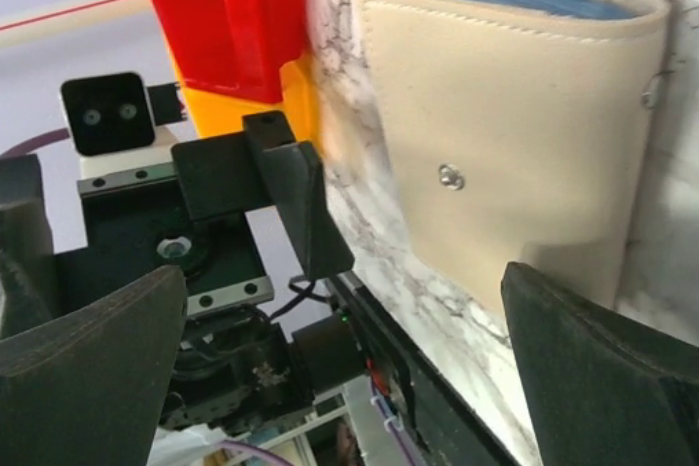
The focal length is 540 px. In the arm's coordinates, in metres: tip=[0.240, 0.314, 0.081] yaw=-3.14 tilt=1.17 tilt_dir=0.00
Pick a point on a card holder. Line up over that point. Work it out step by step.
Card holder: at (516, 113)
Going straight down, the gripper lands at: (470, 229)
Error right in the picture ≈ 0.005 m
Error up in the picture ≈ 0.048 m
Picture right, in the arm's axes = (cos(yaw), sin(yaw)) = (cos(-3.14), sin(-3.14)) = (-1.000, -0.002)
Picture up, in the arm's axes = (-sin(yaw), cos(yaw)) = (0.002, -1.000)
Move = error right · picture right + error up · picture up = 0.005 · (-1.000, -0.002) + 0.048 · (0.002, -1.000) = (-0.005, -0.048) m
New position = tip + move = (0.240, 0.314) + (-0.005, -0.048) = (0.235, 0.266) m
Distance to move = √((-0.005)² + (-0.048)²) = 0.048 m
Lined up before moving (within 0.02 m)? 0.048 ≥ 0.02, so no
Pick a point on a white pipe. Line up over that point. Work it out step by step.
White pipe: at (124, 2)
Going straight down, the gripper lands at: (470, 229)
Error right in the picture ≈ -0.413 m
Error up in the picture ≈ -0.115 m, after correcting for the viewing angle (in raw pixels, the point is above the landing spot)
Picture right, in the arm's axes = (cos(yaw), sin(yaw)) = (cos(-3.14), sin(-3.14)) = (-1.000, -0.002)
Picture up, in the arm's axes = (-sin(yaw), cos(yaw)) = (0.002, -1.000)
Move = error right · picture right + error up · picture up = -0.413 · (-1.000, -0.002) + (-0.115) · (0.002, -1.000) = (0.413, 0.116) m
New position = tip + move = (0.240, 0.314) + (0.413, 0.116) = (0.653, 0.430) m
Distance to move = √(0.413² + 0.116²) = 0.429 m
Lined up before moving (within 0.02 m)? 0.429 ≥ 0.02, so no
